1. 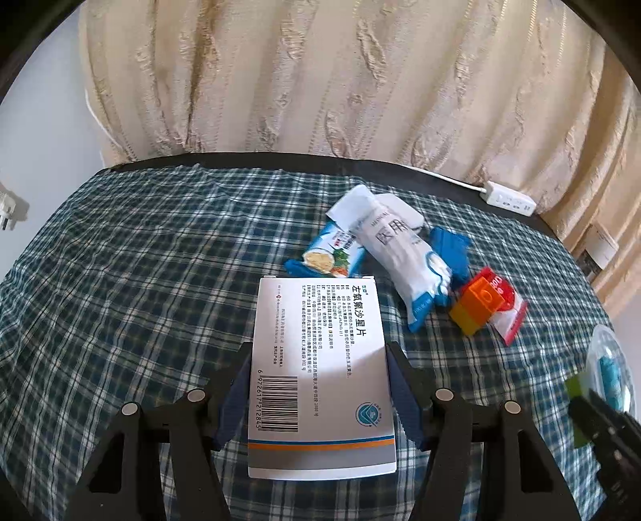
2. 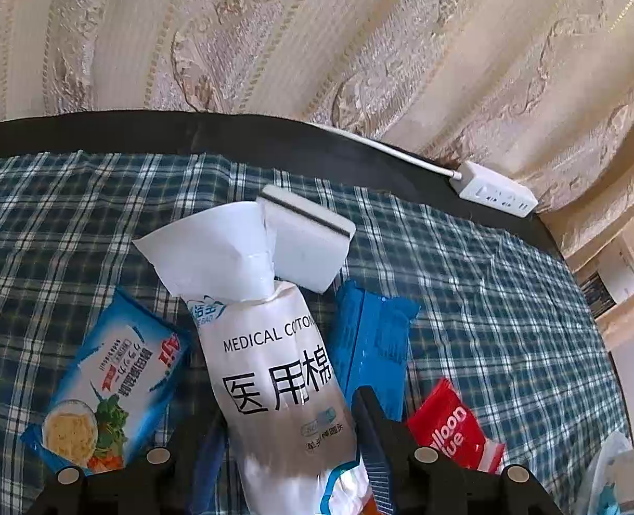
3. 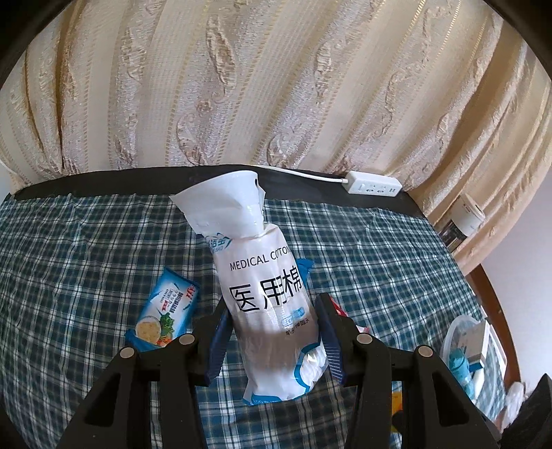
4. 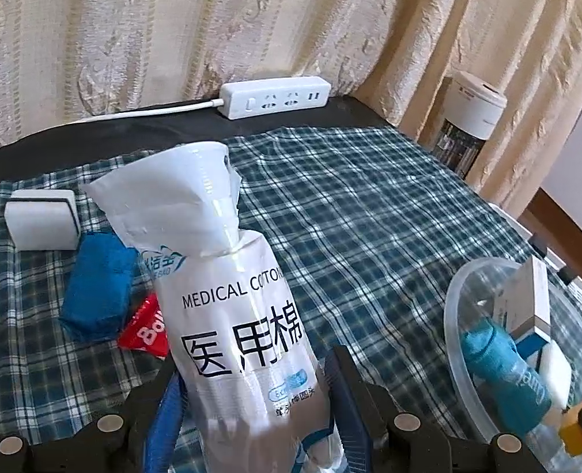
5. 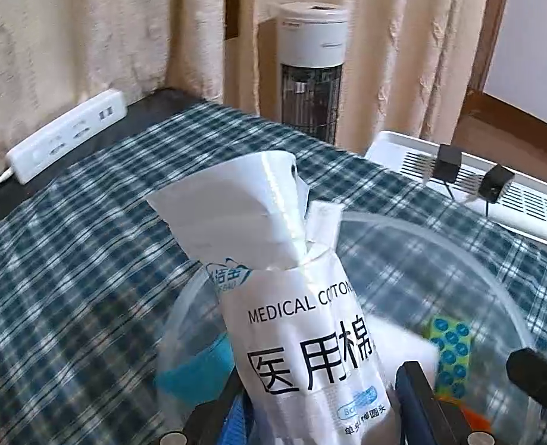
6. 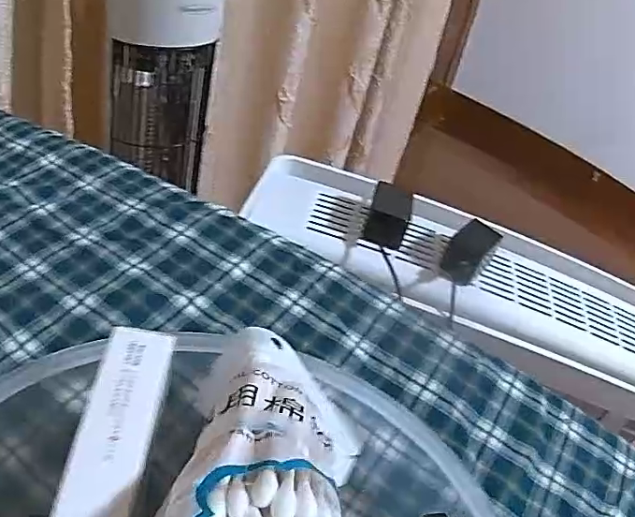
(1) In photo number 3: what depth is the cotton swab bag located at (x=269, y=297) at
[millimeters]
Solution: 94 mm
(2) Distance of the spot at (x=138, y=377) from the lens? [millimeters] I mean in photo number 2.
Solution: 116 mm
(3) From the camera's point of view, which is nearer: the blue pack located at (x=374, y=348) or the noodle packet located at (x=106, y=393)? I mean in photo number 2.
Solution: the noodle packet
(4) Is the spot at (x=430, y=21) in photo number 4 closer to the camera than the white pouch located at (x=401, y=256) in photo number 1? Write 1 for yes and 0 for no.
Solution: 0
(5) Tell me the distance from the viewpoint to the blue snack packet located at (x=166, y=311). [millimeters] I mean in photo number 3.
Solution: 182 mm
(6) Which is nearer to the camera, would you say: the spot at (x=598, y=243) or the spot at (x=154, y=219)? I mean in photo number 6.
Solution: the spot at (x=154, y=219)
